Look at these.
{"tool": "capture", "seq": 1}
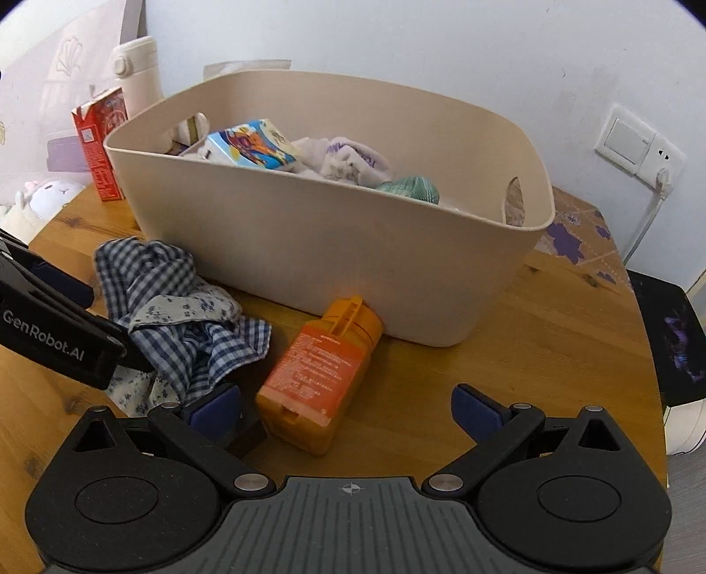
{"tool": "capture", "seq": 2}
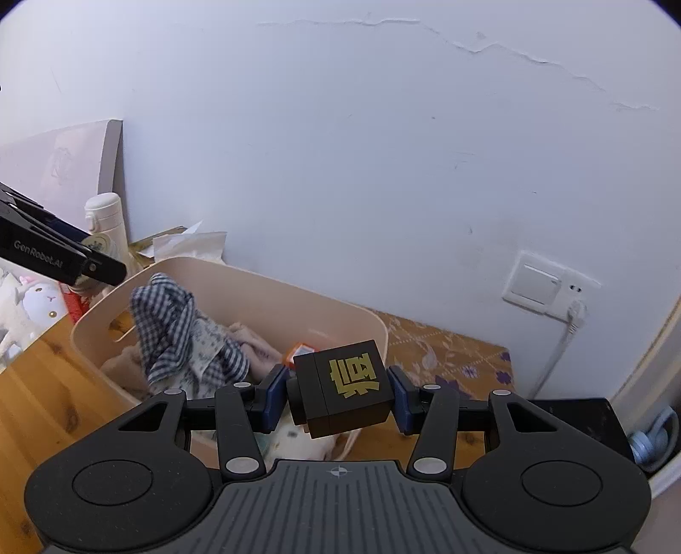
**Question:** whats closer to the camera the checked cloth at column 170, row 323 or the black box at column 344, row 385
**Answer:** The black box.

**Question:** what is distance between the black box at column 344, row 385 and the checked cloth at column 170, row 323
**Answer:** 19.9 cm.

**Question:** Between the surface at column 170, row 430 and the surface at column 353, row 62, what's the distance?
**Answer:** 44.1 cm.

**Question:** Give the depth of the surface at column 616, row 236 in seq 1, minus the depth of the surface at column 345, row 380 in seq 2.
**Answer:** 28.7 cm.

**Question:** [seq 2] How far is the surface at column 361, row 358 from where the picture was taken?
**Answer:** 12.3 cm.

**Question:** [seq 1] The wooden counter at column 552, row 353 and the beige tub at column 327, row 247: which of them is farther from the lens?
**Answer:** The wooden counter.

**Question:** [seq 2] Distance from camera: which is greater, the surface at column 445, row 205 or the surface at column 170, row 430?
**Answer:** The surface at column 445, row 205.

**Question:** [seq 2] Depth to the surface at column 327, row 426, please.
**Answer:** 11.4 cm.

